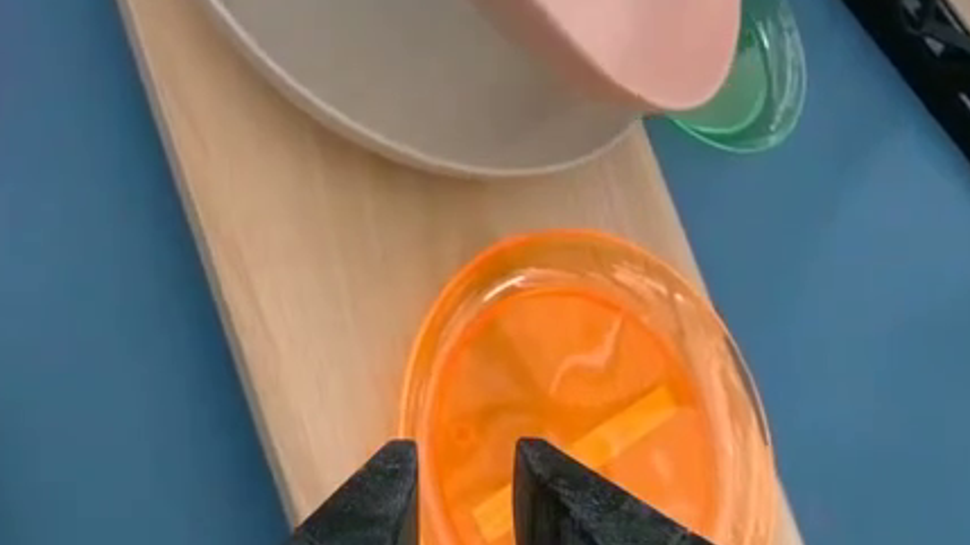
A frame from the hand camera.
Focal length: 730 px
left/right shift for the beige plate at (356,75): Left by 2.7 cm.
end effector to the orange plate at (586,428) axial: 14.0 cm.
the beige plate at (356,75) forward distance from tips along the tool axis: 14.3 cm.
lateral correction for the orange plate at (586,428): Right.
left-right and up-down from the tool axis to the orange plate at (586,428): Right by 5.3 cm and down by 5.9 cm.
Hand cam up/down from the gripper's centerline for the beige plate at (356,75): Up.
